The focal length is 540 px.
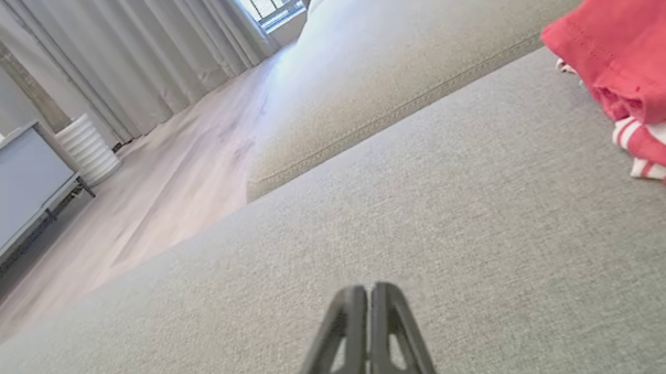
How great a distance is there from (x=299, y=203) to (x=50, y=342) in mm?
249

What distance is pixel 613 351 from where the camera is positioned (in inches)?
6.53

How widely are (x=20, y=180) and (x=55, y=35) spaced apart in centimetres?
155.3

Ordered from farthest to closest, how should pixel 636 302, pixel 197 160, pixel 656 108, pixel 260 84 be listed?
1. pixel 260 84
2. pixel 197 160
3. pixel 656 108
4. pixel 636 302

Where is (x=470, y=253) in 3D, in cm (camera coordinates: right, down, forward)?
(6.1, 3.0, 23.8)

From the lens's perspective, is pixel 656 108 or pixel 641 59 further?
pixel 641 59

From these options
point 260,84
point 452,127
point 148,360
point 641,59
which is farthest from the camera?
point 260,84

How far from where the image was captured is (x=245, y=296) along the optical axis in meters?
0.315

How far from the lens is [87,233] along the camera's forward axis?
2.479 meters

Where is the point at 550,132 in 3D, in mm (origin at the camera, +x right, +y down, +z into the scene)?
(115, -28, 287)

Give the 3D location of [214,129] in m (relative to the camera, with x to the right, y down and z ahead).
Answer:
(-0.595, -0.281, 2.830)

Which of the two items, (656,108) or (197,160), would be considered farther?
(197,160)

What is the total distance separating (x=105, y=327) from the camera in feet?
1.312

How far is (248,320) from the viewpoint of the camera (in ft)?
0.947

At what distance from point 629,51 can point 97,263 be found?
2.053 metres

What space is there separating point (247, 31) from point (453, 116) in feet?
11.897

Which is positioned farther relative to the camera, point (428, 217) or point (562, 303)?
point (428, 217)

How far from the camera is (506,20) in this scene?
59.4 cm

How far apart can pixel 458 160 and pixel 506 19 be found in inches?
13.44

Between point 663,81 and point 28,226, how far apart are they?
112.98 inches

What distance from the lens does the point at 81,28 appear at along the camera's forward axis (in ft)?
12.648

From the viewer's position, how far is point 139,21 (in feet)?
12.555

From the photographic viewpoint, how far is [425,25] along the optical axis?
681 millimetres
